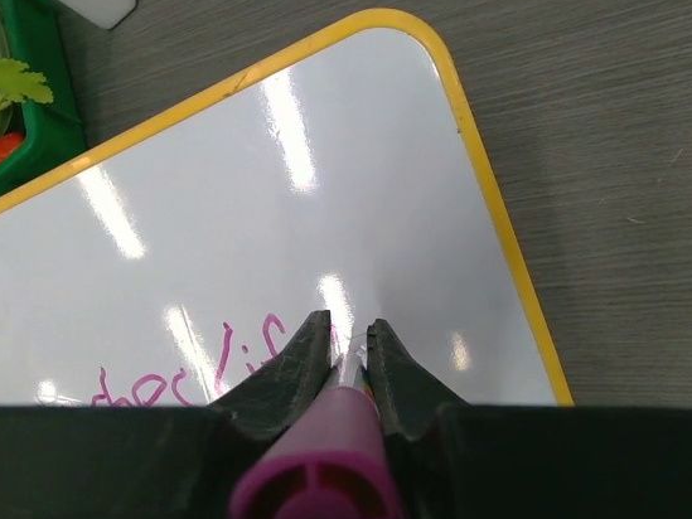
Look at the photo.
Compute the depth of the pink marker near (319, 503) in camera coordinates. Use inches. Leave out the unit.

2.0

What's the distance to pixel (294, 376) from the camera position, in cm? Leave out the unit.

9.6

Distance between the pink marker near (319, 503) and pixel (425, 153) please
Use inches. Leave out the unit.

5.5

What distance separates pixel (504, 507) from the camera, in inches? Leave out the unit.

1.2

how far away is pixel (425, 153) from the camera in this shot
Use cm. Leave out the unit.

17.1

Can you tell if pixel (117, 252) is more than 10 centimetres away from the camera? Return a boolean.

true

